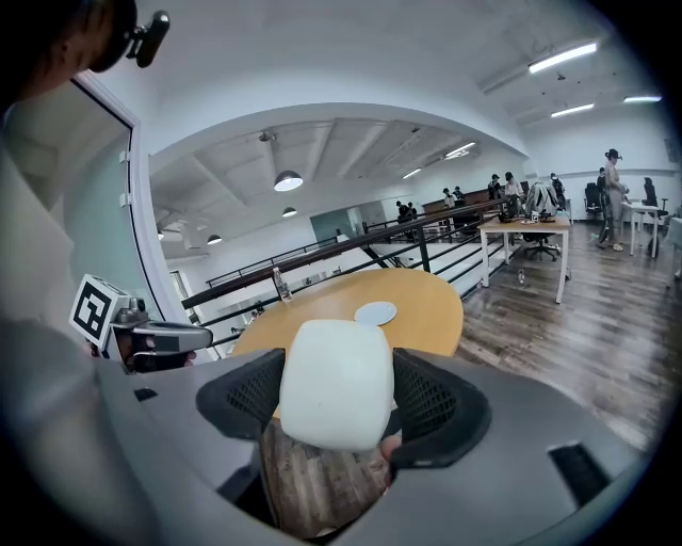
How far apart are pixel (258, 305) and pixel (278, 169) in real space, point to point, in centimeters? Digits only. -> 483.9
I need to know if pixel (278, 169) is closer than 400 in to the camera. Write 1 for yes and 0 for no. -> 1
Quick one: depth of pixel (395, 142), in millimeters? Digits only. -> 4162
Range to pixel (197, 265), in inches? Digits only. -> 198.8
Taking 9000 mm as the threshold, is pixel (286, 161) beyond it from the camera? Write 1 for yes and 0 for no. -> 0
